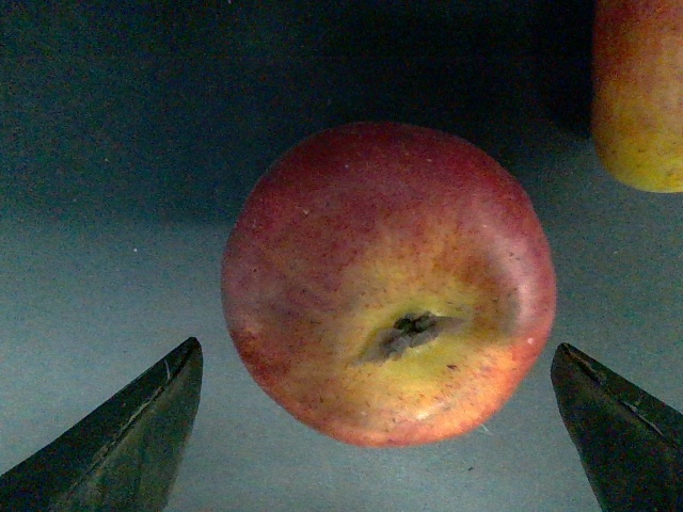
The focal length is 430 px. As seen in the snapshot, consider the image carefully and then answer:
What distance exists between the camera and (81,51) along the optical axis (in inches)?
5.17

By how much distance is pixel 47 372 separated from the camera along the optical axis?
156 millimetres

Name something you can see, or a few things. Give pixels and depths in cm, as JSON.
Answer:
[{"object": "red-and-yellow elongated fruit", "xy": [638, 96], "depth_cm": 10.2}, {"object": "apple", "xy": [390, 284], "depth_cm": 7.6}]

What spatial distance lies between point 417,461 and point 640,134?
5.22 inches

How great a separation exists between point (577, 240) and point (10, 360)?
208 millimetres

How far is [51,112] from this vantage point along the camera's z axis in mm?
134

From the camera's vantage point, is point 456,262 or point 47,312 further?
point 47,312

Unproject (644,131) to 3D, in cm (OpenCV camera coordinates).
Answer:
(7.4, -3.2, 10.3)

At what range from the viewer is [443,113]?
0.14 meters

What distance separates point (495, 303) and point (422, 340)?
0.02 metres

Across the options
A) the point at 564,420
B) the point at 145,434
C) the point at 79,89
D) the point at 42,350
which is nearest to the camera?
the point at 145,434

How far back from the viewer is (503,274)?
3.11 inches

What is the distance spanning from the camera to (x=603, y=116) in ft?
0.37

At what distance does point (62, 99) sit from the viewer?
0.13 metres

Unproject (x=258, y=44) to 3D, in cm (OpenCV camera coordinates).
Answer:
(-2.6, -6.8, 13.2)

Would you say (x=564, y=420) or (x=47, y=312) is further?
(x=47, y=312)

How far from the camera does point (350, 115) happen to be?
5.38 inches
